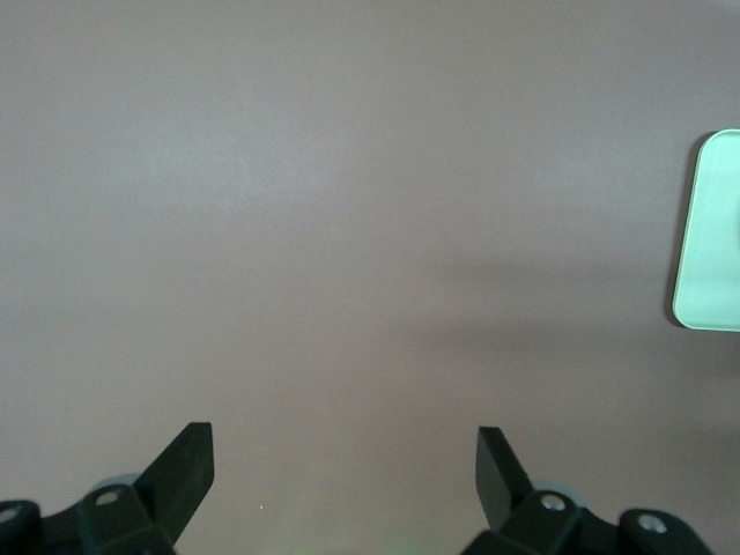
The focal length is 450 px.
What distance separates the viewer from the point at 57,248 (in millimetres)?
617

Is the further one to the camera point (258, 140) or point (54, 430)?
point (54, 430)

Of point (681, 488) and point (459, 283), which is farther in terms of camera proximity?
point (681, 488)

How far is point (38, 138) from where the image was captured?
594 millimetres

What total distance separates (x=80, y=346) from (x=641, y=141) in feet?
2.706

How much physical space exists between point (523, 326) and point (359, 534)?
400mm

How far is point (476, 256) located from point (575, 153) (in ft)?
0.611

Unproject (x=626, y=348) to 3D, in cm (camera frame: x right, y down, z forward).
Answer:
(35.7, 9.4, 63.0)

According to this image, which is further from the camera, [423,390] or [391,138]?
[423,390]

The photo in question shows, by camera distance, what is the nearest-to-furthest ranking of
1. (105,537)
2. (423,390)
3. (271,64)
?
(105,537), (271,64), (423,390)

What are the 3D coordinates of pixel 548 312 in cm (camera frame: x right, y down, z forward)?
(24.4, 4.2, 62.3)

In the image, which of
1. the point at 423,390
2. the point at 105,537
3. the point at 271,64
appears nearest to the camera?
the point at 105,537

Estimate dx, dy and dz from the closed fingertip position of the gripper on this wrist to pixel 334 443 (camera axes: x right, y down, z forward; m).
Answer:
(-0.047, 0.174, 0.491)

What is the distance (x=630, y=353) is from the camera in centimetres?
63.1

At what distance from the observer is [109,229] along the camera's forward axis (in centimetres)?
61.2

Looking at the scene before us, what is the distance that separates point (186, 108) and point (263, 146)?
11.1 centimetres

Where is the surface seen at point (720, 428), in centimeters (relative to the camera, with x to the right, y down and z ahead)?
(50.5, 21.2, 64.6)

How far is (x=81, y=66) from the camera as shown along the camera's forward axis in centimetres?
58.0

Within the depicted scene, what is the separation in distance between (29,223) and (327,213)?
0.413m

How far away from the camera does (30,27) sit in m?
0.574

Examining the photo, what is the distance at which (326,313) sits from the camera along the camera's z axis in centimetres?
62.6

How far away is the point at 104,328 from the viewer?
0.634 metres

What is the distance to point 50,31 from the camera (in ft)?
1.884

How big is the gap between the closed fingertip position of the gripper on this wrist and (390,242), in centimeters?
46.3

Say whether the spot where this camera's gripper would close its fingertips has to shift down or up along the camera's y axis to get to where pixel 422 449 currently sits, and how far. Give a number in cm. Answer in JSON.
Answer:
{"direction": "down", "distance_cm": 18.2}

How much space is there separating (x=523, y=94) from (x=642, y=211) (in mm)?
225

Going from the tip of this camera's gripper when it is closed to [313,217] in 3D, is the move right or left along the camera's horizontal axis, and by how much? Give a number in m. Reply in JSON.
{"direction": "left", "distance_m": 0.070}
